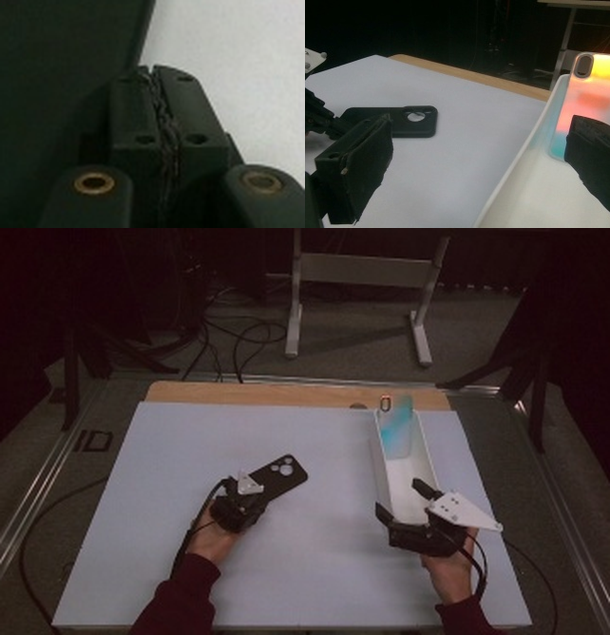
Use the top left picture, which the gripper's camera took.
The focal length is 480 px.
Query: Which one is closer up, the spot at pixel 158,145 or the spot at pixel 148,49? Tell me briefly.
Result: The spot at pixel 158,145, it seems.
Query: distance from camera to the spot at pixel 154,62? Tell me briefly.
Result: Approximately 120 mm.
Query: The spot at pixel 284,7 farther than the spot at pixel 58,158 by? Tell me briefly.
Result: 39 mm farther.
